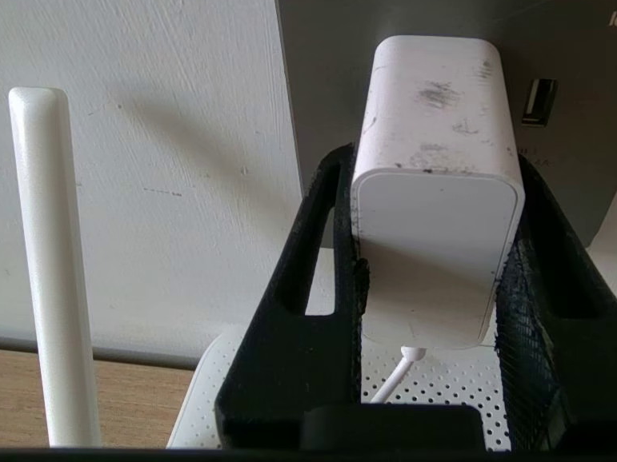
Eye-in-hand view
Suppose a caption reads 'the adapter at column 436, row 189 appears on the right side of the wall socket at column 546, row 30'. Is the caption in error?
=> yes
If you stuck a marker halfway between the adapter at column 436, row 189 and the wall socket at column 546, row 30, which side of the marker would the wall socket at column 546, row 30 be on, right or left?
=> right
